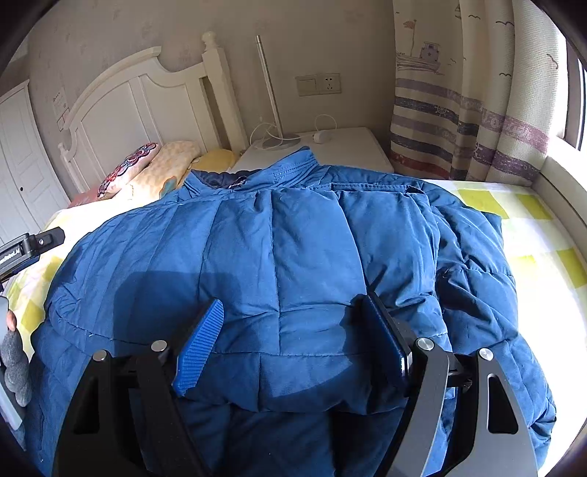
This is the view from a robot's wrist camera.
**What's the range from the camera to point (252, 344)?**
Roughly 9.3 centimetres.

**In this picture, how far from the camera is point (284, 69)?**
Roughly 70.0 centimetres.

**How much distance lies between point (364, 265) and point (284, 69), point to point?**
Roughly 91.0 centimetres.

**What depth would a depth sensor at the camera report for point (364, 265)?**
Roughly 11.1 centimetres.

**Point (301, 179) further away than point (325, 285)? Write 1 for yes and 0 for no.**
1

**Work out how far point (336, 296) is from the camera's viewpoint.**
Roughly 10.2 centimetres.

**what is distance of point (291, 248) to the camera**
Roughly 11.9 centimetres.

